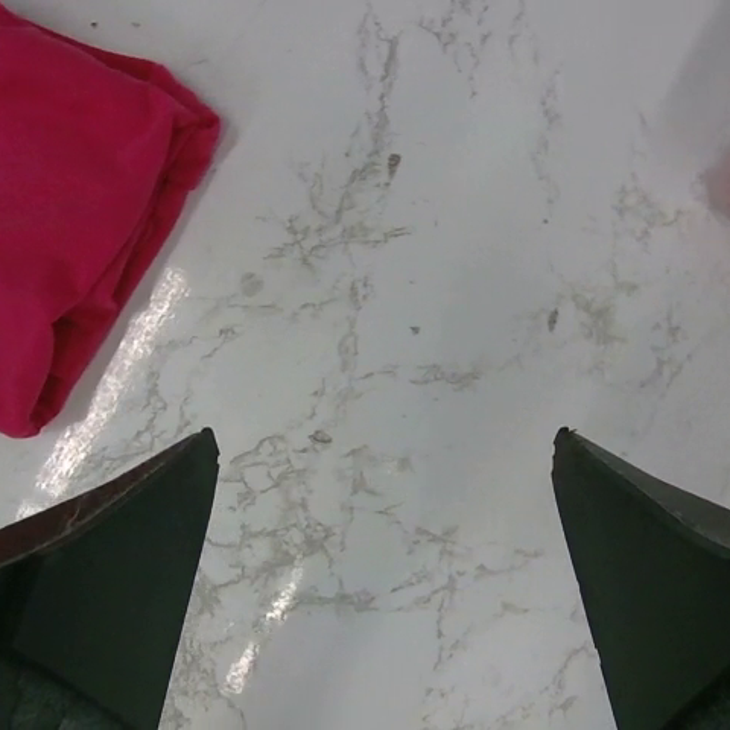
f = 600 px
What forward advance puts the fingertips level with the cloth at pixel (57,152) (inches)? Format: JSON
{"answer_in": 7.5}

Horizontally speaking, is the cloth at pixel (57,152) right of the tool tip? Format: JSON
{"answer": false}

